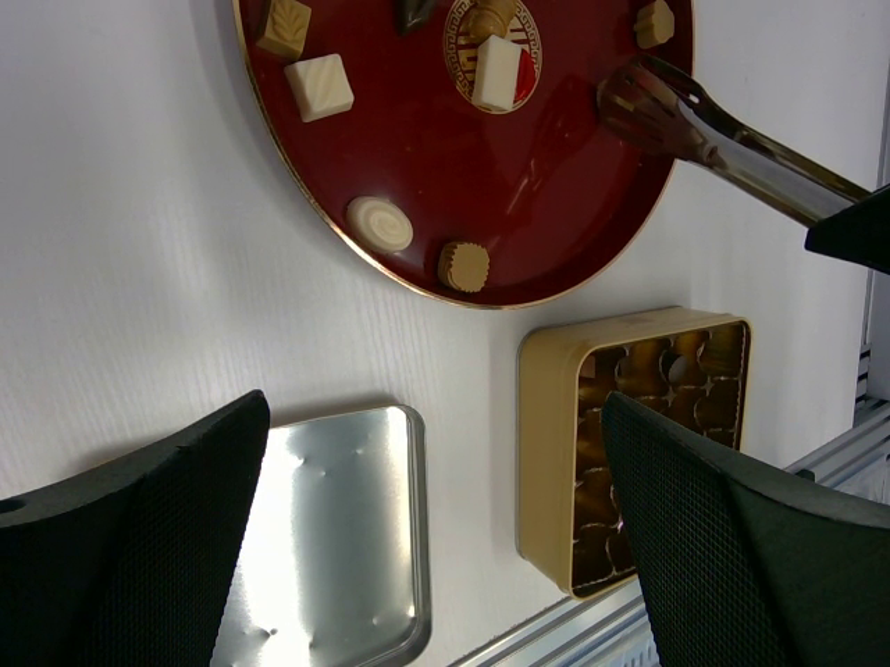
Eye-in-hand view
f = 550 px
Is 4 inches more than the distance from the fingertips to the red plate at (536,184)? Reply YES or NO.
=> NO.
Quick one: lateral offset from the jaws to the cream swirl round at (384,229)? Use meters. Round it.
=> 0.03 meters to the left.
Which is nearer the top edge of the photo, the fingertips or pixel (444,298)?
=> Pixel (444,298).
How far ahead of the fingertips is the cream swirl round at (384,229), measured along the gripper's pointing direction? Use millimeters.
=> 150 millimeters.
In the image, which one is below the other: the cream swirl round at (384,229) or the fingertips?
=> The fingertips.
